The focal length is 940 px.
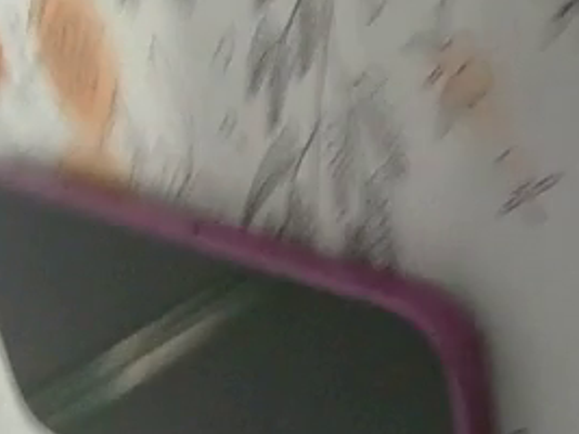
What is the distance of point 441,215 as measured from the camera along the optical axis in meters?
0.132

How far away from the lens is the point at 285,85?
0.148 meters

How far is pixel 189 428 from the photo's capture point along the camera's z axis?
198 millimetres

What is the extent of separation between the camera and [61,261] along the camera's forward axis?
21.0 cm

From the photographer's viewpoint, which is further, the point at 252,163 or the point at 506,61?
the point at 252,163

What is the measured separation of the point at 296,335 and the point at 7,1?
0.099 metres

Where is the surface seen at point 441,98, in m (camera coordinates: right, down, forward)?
(0.020, -0.016, 0.124)

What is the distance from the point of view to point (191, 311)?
17.9cm

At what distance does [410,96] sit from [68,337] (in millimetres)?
122

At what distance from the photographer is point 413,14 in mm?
122

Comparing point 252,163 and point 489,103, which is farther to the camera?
point 252,163

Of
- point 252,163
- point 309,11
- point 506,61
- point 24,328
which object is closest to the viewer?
point 506,61

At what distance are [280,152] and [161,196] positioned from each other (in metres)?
0.041

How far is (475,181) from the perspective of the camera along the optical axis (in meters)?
0.125

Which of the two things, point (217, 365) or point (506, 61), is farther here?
point (217, 365)

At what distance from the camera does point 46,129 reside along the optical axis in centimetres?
21.5

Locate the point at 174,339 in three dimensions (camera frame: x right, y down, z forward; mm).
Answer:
(-20, 23, 187)

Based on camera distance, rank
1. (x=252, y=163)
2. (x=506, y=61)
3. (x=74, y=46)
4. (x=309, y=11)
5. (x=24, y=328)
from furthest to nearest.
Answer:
(x=24, y=328) → (x=74, y=46) → (x=252, y=163) → (x=309, y=11) → (x=506, y=61)

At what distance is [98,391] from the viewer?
0.733 feet

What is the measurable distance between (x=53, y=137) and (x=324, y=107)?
0.090 meters

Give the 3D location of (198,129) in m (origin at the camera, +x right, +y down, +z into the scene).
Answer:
(-0.015, -0.016, 0.171)

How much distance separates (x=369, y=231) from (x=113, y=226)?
0.061 metres
